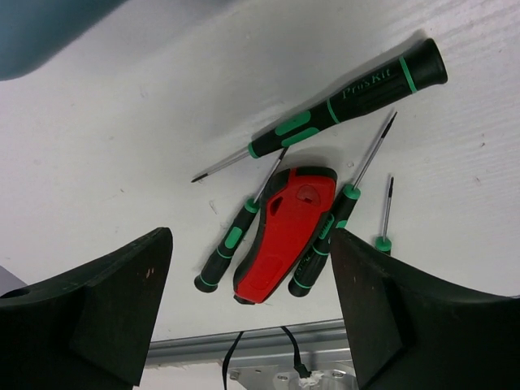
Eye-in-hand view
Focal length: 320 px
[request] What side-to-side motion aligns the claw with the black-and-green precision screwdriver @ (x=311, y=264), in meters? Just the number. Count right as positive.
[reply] 0.039
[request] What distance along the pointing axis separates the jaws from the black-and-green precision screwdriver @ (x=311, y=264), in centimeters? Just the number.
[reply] 1.9
